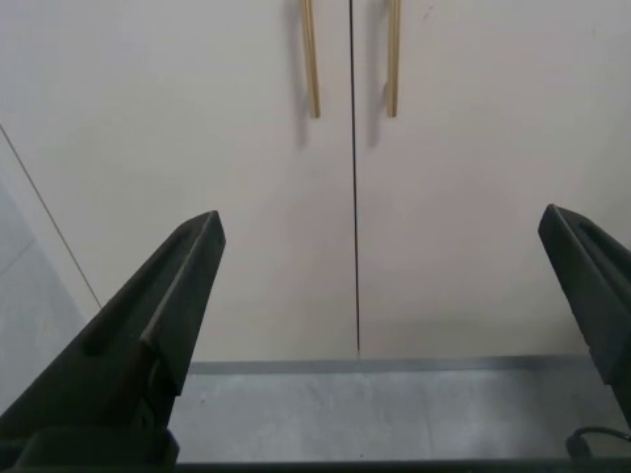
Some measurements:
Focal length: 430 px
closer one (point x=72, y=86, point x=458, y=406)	Point x=72, y=86
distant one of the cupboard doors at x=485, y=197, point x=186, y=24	The cupboard doors at x=485, y=197
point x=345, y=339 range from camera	64.1 cm
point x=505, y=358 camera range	73.9 cm
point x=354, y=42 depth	38.9 cm
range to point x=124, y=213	52.0 cm
